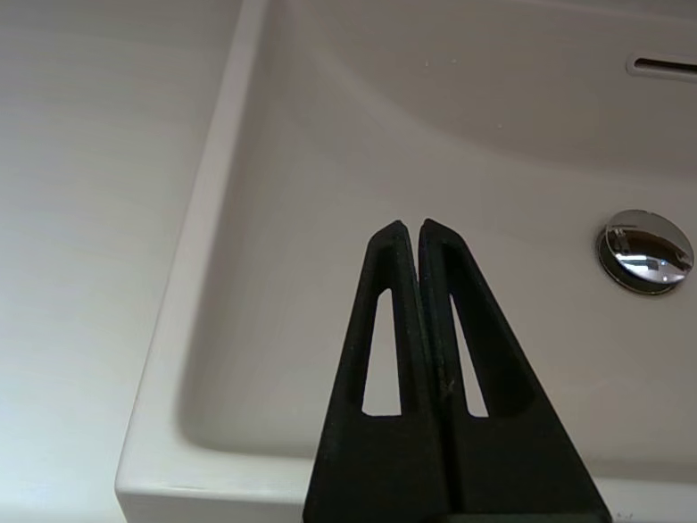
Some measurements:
Which way should the chrome drain plug at x=644, y=251 slide to reach the farther side edge of the photo, left or right? -> Left.
Which side of the frame should the arm head for if it wants to avoid the sink basin at x=522, y=110: left or right? -> Left.
